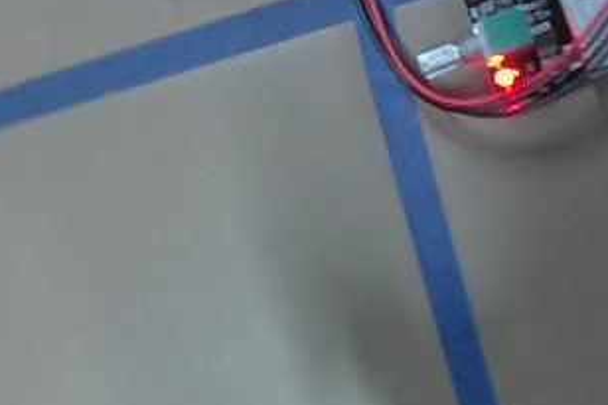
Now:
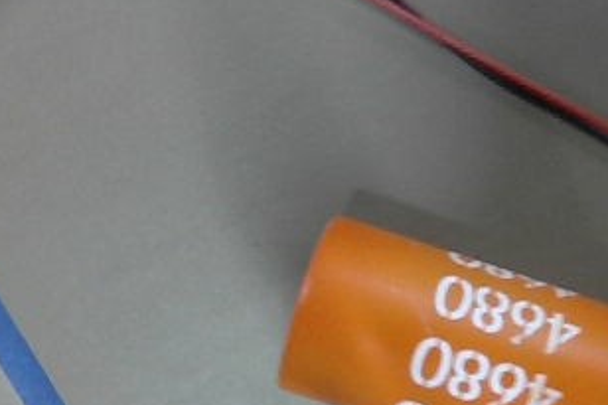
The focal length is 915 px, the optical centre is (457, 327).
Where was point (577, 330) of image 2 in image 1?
out of view
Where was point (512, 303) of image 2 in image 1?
out of view
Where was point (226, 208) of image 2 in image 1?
out of view
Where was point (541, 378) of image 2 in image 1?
out of view
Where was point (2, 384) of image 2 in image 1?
out of view
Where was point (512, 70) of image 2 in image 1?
out of view
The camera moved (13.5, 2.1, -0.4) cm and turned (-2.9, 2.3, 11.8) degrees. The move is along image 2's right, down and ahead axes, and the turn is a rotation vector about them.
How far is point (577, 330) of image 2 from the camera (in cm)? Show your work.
In image 1: out of view, so can't triangulate
Estimated depth ≈ 21.6 cm
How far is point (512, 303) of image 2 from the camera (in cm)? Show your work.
In image 1: out of view, so can't triangulate
Estimated depth ≈ 21.6 cm
